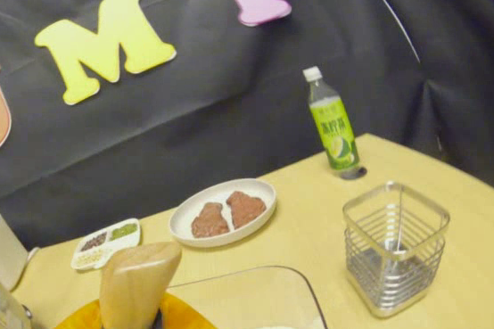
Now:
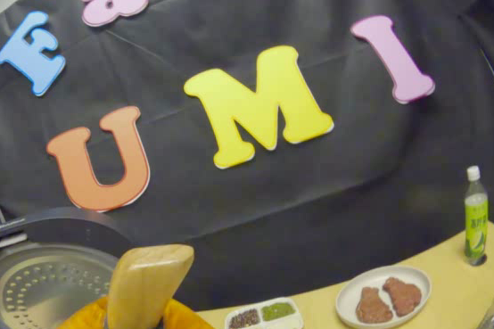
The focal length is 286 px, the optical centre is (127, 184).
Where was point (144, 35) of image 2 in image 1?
[3, 2]
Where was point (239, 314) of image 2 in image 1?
[92, 238]
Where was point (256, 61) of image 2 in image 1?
[98, 8]
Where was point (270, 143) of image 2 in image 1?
[113, 76]
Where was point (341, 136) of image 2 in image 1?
[184, 62]
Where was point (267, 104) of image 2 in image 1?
[108, 43]
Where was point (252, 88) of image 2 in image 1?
[95, 31]
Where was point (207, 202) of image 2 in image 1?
[60, 138]
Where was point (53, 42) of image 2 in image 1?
out of view
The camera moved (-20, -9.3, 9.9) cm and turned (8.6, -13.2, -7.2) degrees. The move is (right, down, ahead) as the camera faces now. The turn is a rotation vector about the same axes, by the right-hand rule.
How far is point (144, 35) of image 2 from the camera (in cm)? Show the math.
In image 1: (3, 2)
Lens distortion: too large to triangulate
Depth by eye ≈ 73.2 cm
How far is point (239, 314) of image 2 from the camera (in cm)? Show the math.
In image 1: (92, 238)
Lens distortion: too large to triangulate
Depth by eye ≈ 54.7 cm
